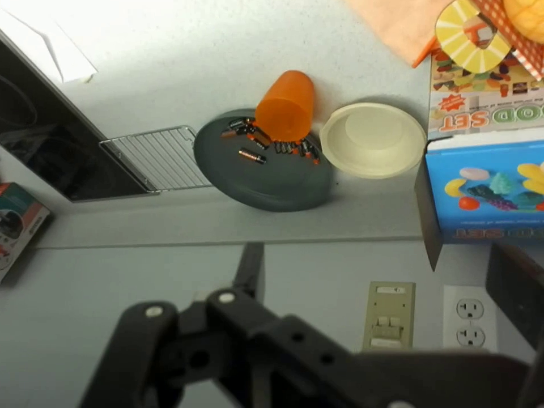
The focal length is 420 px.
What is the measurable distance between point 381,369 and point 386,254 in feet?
2.031

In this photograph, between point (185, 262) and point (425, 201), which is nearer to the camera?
point (425, 201)

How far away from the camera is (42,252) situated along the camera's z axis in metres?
1.146

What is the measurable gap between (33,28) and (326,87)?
46.3 cm

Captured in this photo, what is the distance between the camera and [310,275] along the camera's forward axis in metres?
0.720

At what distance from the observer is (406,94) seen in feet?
1.900

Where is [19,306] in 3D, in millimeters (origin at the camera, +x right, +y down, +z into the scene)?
(-615, 252, 1048)

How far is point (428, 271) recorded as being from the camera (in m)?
0.626

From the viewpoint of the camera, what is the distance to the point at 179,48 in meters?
0.620

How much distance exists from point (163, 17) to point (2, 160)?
0.700m

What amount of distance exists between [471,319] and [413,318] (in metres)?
0.077

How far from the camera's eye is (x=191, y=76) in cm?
65.9

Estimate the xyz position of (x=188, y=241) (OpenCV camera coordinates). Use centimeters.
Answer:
(-18.1, 8.2, 91.3)

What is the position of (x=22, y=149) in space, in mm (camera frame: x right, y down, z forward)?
(-562, -123, 971)

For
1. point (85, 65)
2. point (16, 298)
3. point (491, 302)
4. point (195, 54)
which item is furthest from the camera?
point (16, 298)

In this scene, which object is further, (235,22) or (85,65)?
(85,65)

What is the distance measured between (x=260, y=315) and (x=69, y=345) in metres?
0.927

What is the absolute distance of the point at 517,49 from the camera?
382 mm

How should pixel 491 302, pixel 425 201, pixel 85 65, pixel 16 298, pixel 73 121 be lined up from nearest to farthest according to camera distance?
pixel 425 201 → pixel 491 302 → pixel 85 65 → pixel 73 121 → pixel 16 298

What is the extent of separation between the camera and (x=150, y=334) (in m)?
0.101

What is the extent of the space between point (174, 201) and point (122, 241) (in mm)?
170

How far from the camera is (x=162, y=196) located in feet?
3.219
